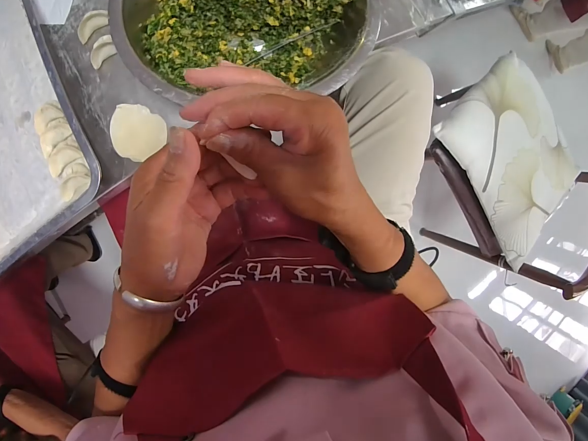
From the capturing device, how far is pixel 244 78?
0.638ft

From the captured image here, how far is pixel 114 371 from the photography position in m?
0.22

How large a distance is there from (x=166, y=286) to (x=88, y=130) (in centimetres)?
27.1

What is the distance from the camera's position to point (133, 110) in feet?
1.08

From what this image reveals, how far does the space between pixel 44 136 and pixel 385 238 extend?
1.326 feet

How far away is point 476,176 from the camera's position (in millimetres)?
560

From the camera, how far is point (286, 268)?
33.4 centimetres

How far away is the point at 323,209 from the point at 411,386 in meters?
0.14

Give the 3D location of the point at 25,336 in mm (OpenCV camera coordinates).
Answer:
(-529, 243, 427)

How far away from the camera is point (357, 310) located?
9.73 inches

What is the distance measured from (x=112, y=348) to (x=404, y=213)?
399 millimetres

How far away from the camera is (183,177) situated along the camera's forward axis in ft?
0.55

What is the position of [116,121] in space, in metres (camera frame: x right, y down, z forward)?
(-0.215, -0.123, 0.328)

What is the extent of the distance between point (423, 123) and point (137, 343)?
0.42m

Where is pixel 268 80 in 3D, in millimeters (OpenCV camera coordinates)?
(-15, -94, 198)

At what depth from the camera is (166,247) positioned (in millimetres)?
176

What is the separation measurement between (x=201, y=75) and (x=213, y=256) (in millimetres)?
267

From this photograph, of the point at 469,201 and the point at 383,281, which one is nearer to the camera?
the point at 383,281

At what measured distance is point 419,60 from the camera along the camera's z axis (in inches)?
14.62
